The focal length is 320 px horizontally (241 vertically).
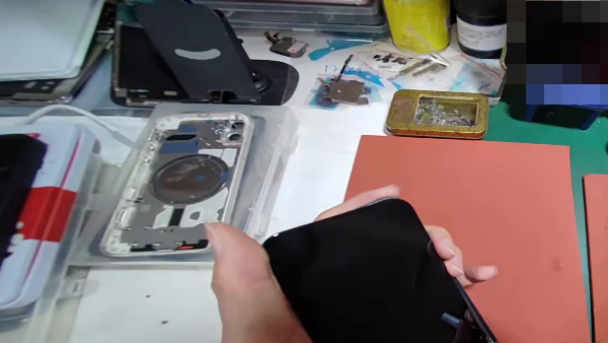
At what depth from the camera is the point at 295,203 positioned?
0.953ft

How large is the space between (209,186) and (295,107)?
4.91 inches

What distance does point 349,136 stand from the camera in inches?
12.41

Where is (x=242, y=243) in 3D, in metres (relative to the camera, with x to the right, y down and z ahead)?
(-0.021, 0.036, 0.147)

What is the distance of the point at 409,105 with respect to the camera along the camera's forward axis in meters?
0.292

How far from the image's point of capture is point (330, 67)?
1.196 ft

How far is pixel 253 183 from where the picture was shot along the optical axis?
293mm

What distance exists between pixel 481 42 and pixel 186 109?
0.901 feet

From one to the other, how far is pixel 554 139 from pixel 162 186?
1.033 feet

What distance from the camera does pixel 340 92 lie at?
13.46 inches

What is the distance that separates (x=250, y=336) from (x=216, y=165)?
19.1 cm

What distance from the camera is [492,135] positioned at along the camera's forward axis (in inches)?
10.30

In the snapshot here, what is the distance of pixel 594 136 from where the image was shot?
0.223 meters

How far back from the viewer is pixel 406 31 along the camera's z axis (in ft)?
1.107

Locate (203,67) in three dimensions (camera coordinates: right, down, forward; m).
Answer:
(-0.068, -0.110, 0.345)

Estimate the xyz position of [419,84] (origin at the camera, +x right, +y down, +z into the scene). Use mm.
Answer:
(106, -118, 323)

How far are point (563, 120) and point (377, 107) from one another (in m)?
0.179

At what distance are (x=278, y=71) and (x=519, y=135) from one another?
255mm
